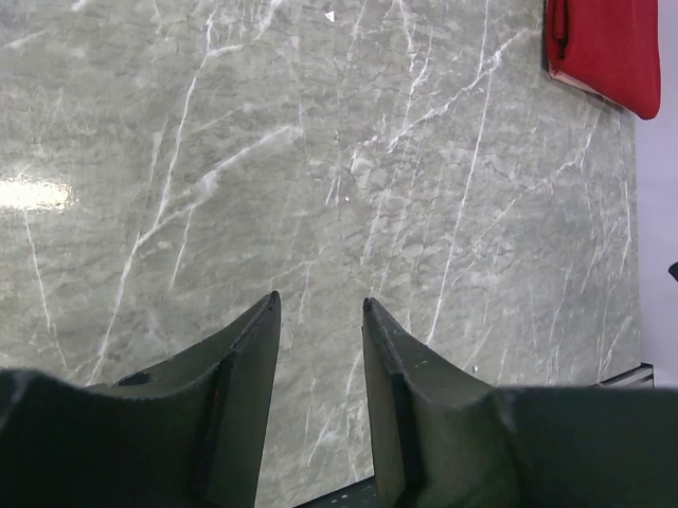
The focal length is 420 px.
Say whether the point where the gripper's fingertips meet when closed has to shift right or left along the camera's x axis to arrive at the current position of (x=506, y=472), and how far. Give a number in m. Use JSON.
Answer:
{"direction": "right", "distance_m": 0.019}

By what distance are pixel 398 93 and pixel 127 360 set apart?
0.33m

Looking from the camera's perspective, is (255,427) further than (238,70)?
No

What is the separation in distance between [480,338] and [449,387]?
42.1 cm

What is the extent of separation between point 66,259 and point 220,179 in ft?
0.37

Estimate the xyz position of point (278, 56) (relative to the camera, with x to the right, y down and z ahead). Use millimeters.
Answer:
(-48, -160, 331)

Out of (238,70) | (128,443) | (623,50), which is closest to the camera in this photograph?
(128,443)

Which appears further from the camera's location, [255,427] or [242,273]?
[242,273]

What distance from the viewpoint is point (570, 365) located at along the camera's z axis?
56.8 cm

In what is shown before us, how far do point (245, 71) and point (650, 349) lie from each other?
782 millimetres

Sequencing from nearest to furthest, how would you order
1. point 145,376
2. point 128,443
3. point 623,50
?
1. point 128,443
2. point 145,376
3. point 623,50

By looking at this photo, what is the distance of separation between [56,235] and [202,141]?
113 mm

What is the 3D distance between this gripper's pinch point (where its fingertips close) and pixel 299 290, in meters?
0.19

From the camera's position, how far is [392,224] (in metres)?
0.39

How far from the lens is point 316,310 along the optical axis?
0.35m

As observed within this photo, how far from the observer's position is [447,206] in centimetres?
43.5

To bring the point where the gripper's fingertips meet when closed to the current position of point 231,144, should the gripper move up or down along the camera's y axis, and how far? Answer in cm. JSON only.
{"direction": "up", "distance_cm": 10.2}

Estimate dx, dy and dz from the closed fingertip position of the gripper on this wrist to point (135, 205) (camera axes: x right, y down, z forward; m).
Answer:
(-0.128, -0.051, 0.124)

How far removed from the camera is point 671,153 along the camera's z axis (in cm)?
66.1

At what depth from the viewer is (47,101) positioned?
247 mm

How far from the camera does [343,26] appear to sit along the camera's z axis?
0.37 m

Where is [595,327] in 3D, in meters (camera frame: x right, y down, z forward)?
(0.382, 0.105, 0.608)

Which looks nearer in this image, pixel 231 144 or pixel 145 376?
pixel 145 376

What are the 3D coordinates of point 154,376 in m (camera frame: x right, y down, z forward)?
(-0.034, 0.022, 0.077)

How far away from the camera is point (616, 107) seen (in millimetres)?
648

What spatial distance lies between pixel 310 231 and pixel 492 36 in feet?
1.11

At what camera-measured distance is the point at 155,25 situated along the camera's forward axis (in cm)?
28.1
